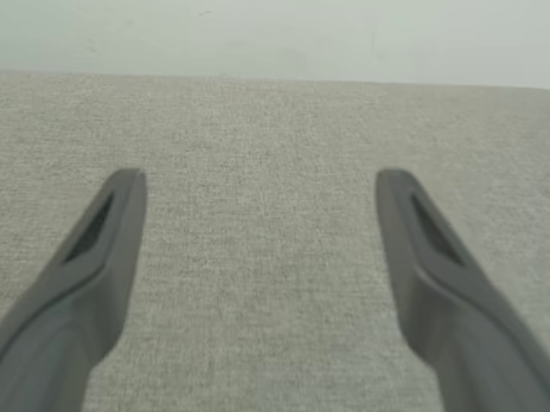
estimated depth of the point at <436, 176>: 28.7 cm
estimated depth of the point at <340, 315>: 21.0 cm
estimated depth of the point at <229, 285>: 21.4 cm
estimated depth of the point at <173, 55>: 55.0 cm
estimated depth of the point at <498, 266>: 24.0 cm
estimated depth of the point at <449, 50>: 56.4 cm
